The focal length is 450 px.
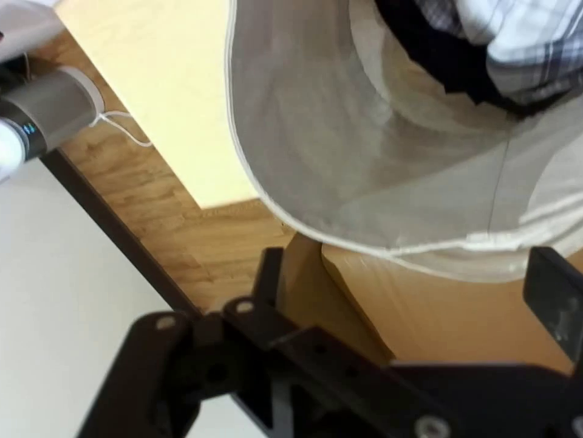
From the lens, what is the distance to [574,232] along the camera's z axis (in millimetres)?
237

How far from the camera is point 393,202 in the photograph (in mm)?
346

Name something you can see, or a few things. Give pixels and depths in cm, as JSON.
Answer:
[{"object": "pale worktop", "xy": [164, 78], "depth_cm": 84.6}]

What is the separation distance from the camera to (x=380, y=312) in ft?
3.297

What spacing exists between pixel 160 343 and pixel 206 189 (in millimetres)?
922

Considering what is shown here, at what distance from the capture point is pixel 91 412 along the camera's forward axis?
0.084 meters

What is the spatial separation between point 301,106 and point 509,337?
2.487ft

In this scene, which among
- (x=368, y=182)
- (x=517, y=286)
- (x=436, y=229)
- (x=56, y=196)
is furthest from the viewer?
(x=56, y=196)

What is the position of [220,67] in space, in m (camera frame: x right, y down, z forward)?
(-0.120, -0.260, 0.776)

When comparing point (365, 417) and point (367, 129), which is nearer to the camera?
point (365, 417)

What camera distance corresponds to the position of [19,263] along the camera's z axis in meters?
1.792

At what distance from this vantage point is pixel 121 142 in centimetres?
172.1

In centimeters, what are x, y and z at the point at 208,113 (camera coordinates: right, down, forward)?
(-15.5, -19.9, 85.6)

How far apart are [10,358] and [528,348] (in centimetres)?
176.9

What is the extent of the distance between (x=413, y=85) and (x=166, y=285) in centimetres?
199.0

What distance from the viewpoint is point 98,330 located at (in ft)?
6.578

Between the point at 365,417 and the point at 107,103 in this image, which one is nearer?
the point at 365,417

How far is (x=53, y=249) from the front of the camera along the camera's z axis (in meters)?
1.892
